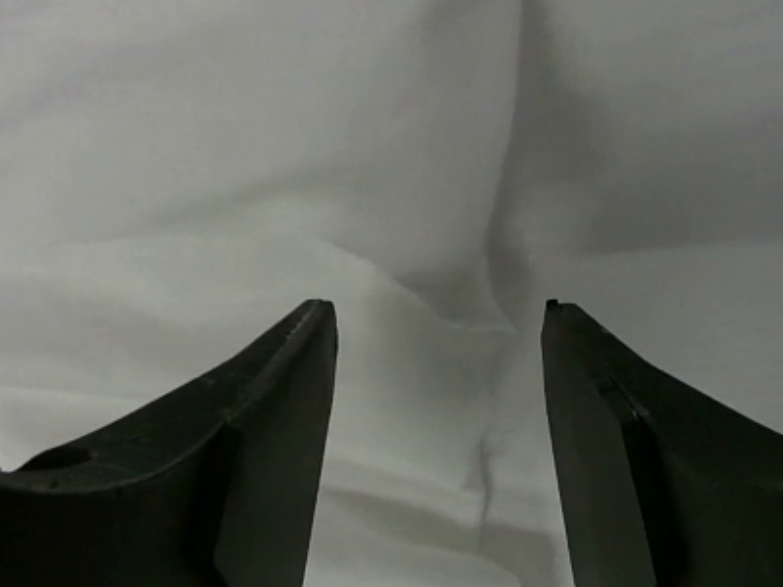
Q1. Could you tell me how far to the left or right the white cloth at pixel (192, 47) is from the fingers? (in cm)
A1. left by 4.8

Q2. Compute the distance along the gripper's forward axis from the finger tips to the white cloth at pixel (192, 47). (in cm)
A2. 4.0

